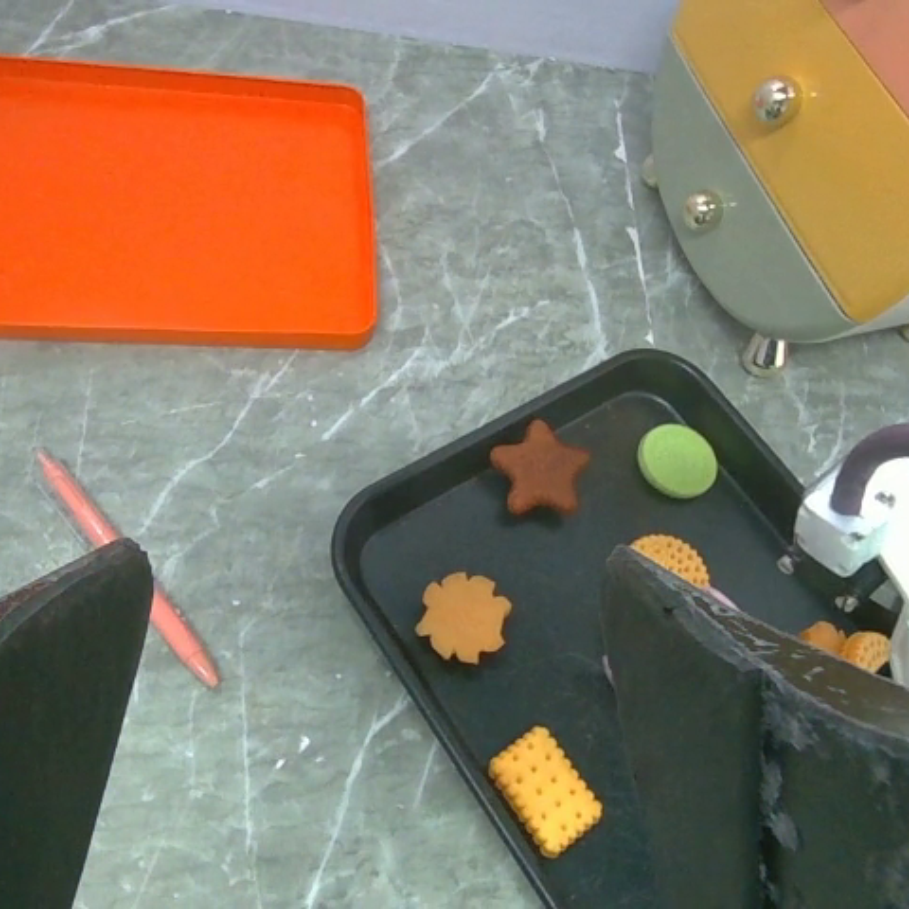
Operator: Considering the green round and the star, which is closer to the gripper's fingertip position? Format: JSON
Robot: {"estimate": "star"}
Operator: camera fixed. does the baking tray at (57, 199) move left or right to get centred horizontally? Format: JSON
Robot: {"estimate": "right"}
Operator: If the baking tray at (57, 199) were slid to the green round, which way would it move in the image, down or up? Format: JSON
Robot: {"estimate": "down"}
